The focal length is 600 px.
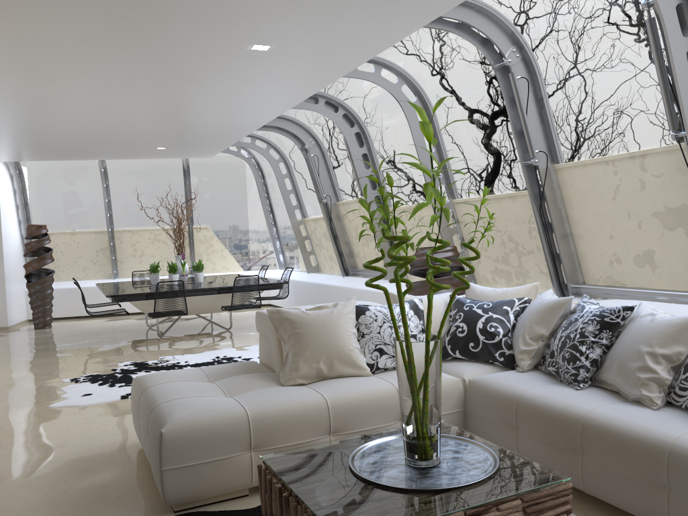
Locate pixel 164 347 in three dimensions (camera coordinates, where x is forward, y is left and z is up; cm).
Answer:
(796, 240, -120)

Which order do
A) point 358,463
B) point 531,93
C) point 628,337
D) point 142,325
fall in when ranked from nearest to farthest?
point 358,463
point 628,337
point 531,93
point 142,325

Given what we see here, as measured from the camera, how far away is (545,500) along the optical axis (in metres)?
2.20

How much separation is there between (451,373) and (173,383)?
70.3 inches

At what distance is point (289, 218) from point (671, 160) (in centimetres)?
824

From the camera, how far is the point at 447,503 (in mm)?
2088

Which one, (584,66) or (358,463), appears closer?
(358,463)

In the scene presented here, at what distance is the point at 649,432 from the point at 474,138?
407 cm

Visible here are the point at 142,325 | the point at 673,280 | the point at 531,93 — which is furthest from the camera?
the point at 142,325

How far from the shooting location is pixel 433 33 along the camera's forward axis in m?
5.52

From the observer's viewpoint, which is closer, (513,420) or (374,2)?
(513,420)

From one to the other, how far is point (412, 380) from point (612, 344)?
151cm

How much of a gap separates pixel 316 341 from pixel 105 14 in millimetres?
2546

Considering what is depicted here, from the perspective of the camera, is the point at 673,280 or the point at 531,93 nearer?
the point at 673,280

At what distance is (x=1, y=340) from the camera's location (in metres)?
9.29

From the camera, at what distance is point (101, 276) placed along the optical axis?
1214 centimetres

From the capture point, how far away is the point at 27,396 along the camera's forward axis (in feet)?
18.5

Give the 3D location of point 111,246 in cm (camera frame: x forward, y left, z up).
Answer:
(1184, 463, 23)

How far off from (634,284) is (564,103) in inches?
63.9

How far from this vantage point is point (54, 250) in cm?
1179

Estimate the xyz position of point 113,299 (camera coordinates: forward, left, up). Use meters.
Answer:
(7.73, 2.99, -0.54)

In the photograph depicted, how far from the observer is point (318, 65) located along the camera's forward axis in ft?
17.3

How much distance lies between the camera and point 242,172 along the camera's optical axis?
12.1 meters
